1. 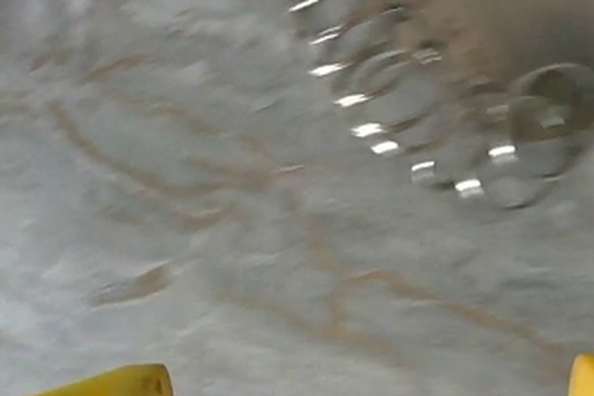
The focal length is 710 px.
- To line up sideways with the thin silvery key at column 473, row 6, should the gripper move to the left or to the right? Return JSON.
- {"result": "right"}
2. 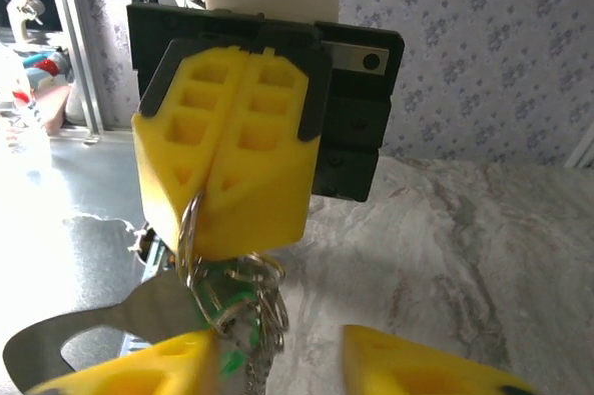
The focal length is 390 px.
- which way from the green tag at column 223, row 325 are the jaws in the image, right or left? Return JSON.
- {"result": "right"}
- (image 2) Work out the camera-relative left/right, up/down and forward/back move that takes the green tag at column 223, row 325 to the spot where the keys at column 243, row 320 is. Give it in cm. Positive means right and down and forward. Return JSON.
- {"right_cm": 0.5, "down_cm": -0.1, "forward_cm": 0.2}
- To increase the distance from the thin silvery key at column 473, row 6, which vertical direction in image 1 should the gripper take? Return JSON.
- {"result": "down"}
